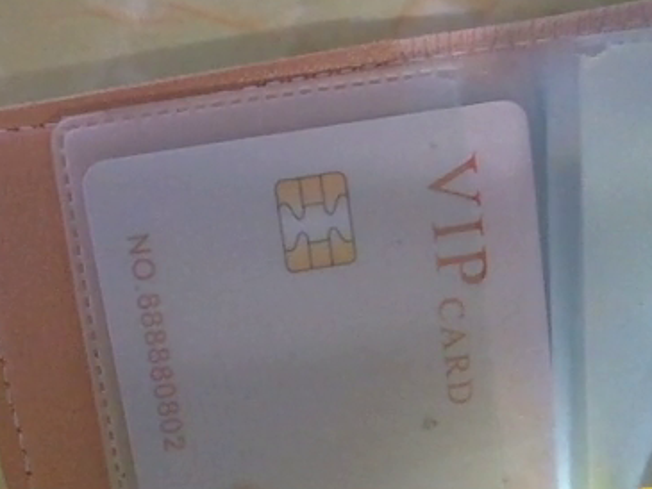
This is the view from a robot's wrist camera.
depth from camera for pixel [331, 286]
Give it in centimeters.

9.0 centimeters

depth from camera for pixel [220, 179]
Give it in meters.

0.087 meters

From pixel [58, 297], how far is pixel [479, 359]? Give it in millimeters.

55 millimeters

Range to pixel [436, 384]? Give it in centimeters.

9.3 centimeters

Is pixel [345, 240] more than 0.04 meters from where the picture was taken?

yes

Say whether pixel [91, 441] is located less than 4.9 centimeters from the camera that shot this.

no

